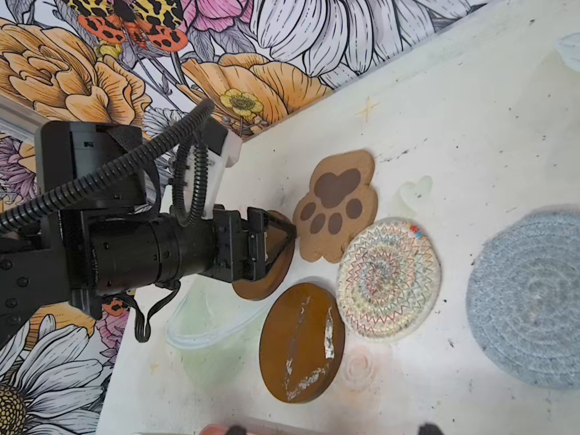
Say which is nearer to the lens: the point at 501,98 or the point at 249,181. Reply in plain English. Answer: The point at 501,98.
Depth to the point at 287,251, please. Report lengths in meters. Reply in plain English. Answer: It's 0.420 m away.
Given the point at 356,76 and the point at 578,296, return the one farther from the camera. Reply in plain English. Answer: The point at 356,76 is more distant.
Find the distance between the point at 200,166 and the camera. Report lengths in meters. Reply in plain English. Answer: It's 0.344 m away.
Where along the depth axis is the point at 242,361, counting from the camera (meters)? Reply in plain English. Answer: Its depth is about 0.420 m.
Kindly provide the distance between the point at 356,76 and the point at 578,296. Report lengths in meters. Reply in plain English. Answer: I'd say 0.373 m.
What is the true 3D distance from the point at 200,166 to the point at 249,181 (meters)? Reply in plain English. Answer: Best guess: 0.216 m.
